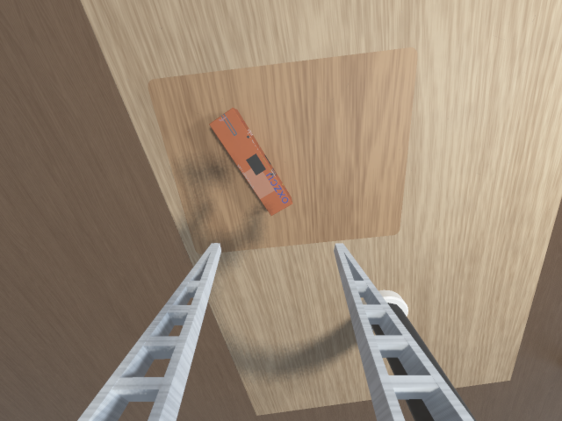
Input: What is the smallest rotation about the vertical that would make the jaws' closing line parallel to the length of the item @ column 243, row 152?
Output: Roughly 58°
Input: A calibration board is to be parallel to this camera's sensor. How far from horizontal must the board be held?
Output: Roughly 21°
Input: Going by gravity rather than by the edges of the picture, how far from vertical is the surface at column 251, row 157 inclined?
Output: Roughly 90°
